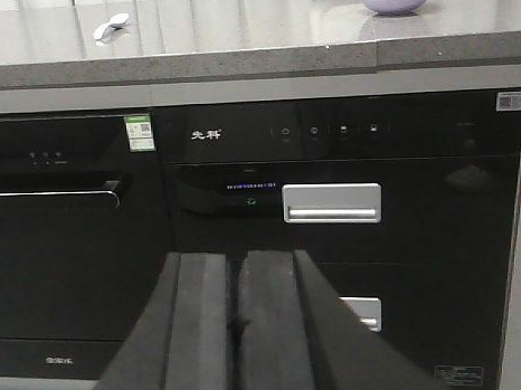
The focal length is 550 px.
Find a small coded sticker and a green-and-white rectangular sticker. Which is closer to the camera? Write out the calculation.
Small coded sticker: pixel (512, 101), depth ≈ 83.9 cm
Green-and-white rectangular sticker: pixel (140, 134), depth ≈ 94.9 cm
Comparison: 83.9 < 94.9
Answer: small coded sticker
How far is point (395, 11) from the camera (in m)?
0.952
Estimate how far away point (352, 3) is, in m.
1.113
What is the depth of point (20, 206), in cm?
100.8
